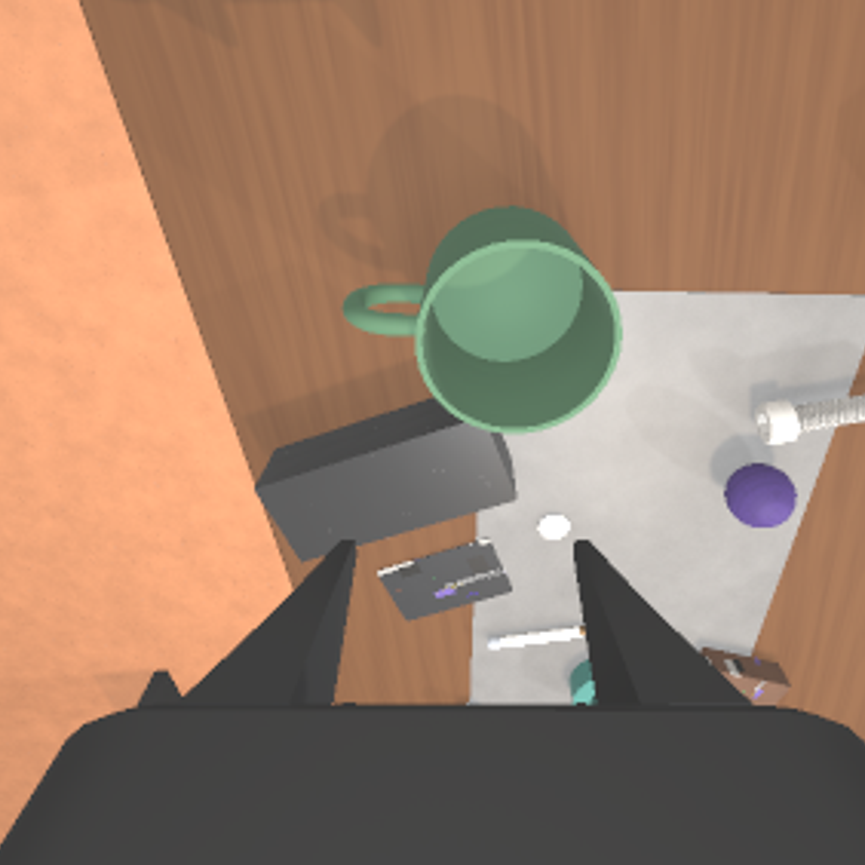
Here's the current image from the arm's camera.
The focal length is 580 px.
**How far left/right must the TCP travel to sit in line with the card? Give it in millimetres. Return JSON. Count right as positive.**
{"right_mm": -13}

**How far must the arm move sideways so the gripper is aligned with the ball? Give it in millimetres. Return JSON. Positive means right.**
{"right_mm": 175}

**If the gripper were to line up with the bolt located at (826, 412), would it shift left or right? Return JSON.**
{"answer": "right"}

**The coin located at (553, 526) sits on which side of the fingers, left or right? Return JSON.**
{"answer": "right"}

